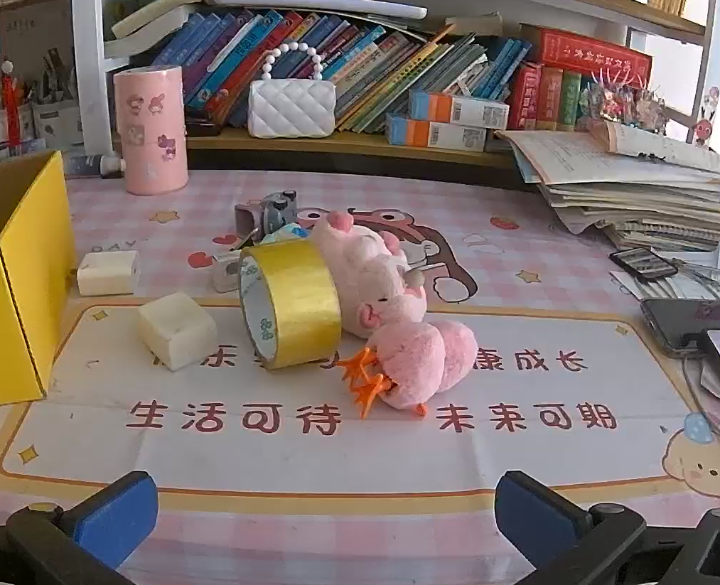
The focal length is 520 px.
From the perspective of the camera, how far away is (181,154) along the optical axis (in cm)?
65.4

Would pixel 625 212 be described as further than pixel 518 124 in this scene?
No

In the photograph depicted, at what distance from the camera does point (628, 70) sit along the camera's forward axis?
2.531ft

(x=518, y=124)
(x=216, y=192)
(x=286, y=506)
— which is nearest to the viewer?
(x=286, y=506)

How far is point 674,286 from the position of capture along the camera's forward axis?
20.95 inches

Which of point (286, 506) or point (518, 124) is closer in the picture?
point (286, 506)

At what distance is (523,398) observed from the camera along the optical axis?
0.36 metres

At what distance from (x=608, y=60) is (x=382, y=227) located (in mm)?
541

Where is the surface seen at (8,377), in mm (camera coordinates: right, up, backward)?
(-233, -52, -294)

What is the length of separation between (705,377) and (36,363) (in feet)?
1.73

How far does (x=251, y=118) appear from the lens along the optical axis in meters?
0.72

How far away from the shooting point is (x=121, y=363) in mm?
355

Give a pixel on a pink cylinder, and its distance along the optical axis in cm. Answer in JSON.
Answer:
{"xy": [151, 131], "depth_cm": 60.5}

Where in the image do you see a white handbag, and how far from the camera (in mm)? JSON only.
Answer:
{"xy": [291, 106], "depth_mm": 728}

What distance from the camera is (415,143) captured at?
0.77 m

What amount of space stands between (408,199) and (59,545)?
2.103 feet

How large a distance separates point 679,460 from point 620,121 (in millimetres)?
614

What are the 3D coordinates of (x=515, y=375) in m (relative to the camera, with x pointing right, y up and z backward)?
(0.117, -0.060, -0.384)

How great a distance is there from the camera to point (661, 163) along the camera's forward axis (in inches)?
22.89
